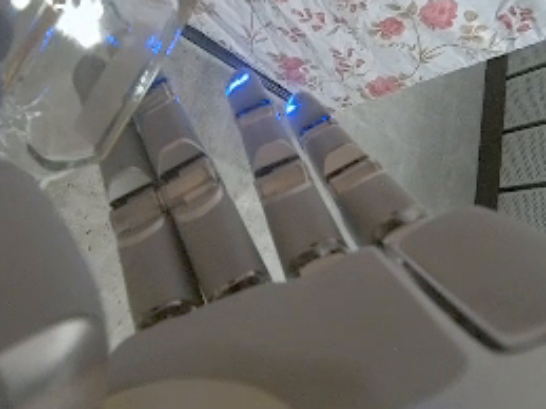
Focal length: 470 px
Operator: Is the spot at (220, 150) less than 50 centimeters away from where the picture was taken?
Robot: No
